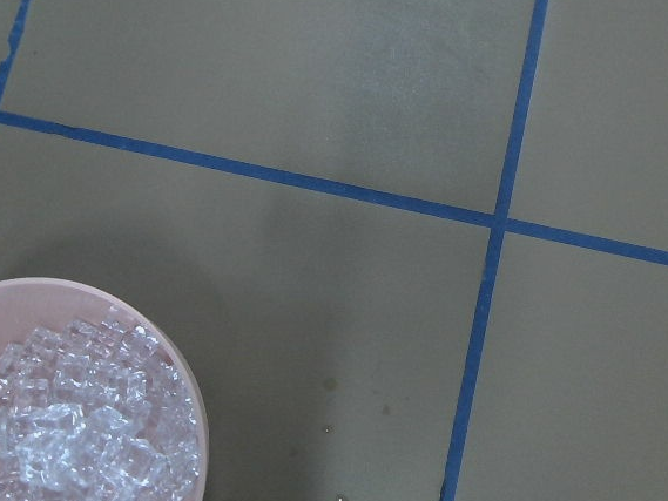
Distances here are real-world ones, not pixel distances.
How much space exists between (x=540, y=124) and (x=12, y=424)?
428 millimetres

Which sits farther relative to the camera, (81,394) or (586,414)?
(586,414)

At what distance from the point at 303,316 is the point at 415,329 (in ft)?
0.268

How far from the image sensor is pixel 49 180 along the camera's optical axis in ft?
1.360

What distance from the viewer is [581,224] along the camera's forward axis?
403mm

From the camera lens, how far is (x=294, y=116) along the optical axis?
16.47 inches

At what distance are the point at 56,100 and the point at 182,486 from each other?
12.01 inches

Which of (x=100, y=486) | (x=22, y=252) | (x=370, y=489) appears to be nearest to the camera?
(x=100, y=486)

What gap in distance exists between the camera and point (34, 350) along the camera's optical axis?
0.364m

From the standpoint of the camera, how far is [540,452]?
1.253ft

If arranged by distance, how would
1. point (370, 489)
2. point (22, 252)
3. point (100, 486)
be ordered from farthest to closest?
point (22, 252) > point (370, 489) > point (100, 486)

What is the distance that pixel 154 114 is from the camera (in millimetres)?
420

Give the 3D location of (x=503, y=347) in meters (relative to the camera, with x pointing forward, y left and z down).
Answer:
(0.392, -0.121, 0.070)

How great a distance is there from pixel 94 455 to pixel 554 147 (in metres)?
0.389

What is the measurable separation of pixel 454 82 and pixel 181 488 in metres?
0.347

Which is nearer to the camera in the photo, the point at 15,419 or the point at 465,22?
the point at 15,419

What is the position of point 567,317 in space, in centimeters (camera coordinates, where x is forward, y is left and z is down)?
(39.4, -16.9, 4.8)

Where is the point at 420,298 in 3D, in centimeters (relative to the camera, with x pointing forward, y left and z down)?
(39.8, -6.3, 3.5)

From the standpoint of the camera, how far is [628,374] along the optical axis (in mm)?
388

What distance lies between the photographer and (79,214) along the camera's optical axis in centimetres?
41.1

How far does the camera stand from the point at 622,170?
40.8 cm

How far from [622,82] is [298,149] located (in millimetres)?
255

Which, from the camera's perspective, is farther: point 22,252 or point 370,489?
point 22,252
